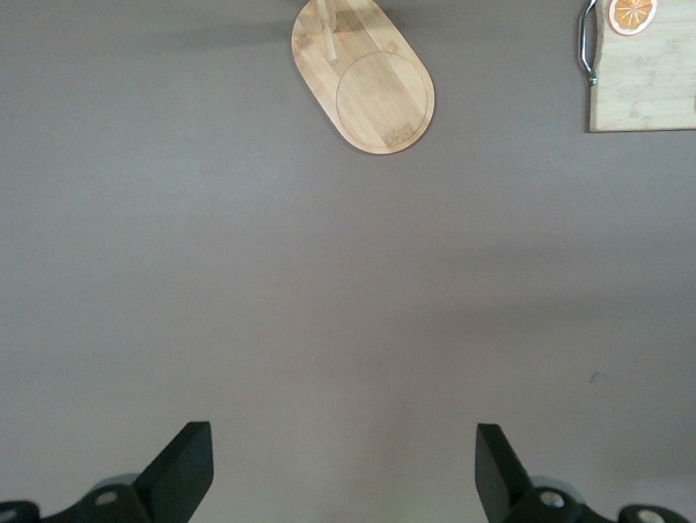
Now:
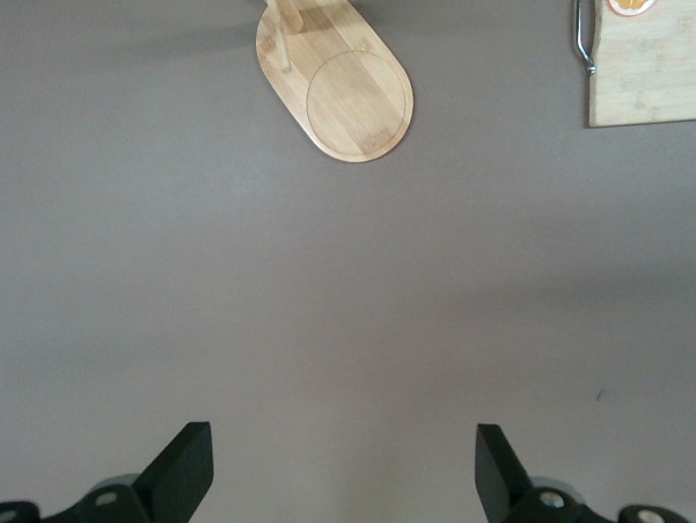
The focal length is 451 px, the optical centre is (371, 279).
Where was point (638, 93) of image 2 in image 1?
[633, 103]
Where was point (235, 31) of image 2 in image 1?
[271, 28]
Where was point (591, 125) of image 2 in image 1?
[591, 130]
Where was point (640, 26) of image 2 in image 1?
[636, 44]
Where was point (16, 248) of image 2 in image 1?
[42, 225]
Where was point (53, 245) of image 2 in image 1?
[80, 223]
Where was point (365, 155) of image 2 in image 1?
[388, 148]
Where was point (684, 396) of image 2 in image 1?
[668, 379]
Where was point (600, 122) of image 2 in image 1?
[599, 127]
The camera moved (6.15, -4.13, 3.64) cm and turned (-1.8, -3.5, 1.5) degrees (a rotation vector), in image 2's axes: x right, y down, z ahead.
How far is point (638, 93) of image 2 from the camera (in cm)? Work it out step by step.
Match in image 1: (633, 103)
Lens distortion: small
Without the rotation = (633, 103) rotated by (1.8, 3.5, -1.5) degrees = (670, 72)
Parallax in x = 670 - 638 = 32 px
Pixels from centre = 670 - 371 = 299 px
Depth = (focal length · move right - pixels from centre · move ahead) / parallax = (451 · 6.15 - 299 · 3.64) / 32 = (2773.65 - 1088.36) / 32 = 1685.29 / 32 = 52.7 cm
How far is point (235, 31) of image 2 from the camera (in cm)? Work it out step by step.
Match in image 1: (271, 28)
Lens distortion: small
Without the rotation = (271, 28) rotated by (1.8, 3.5, -1.5) degrees = (291, 15)
Parallax in x = 291 - 235 = 56 px
Pixels from centre = 291 - 371 = -80 px
Depth = (focal length · move right - pixels from centre · move ahead) / parallax = (451 · 6.15 - (-80) · 3.64) / 56 = (2773.65 - (-291.2)) / 56 = 3064.85 / 56 = 54.7 cm
